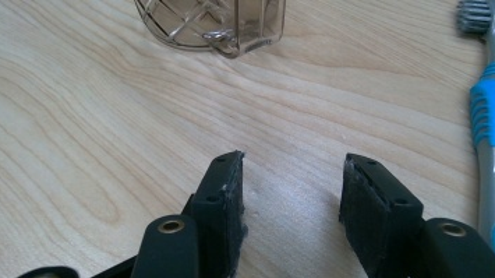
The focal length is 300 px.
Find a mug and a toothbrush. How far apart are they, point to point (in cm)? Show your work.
Mug: at (211, 24), depth ≈ 14.0 cm
Toothbrush: at (487, 126), depth ≈ 11.7 cm
Gap across the image ≈ 12.2 cm
Depth gap = 14.0 - 11.7 = 2.3 cm
Straight-line distance = √(gap across the image² + depth gap²) = √(12.2² + 2.3²) = 12.4 cm
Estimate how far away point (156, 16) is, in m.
0.142
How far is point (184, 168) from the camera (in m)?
0.120
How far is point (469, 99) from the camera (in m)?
0.138
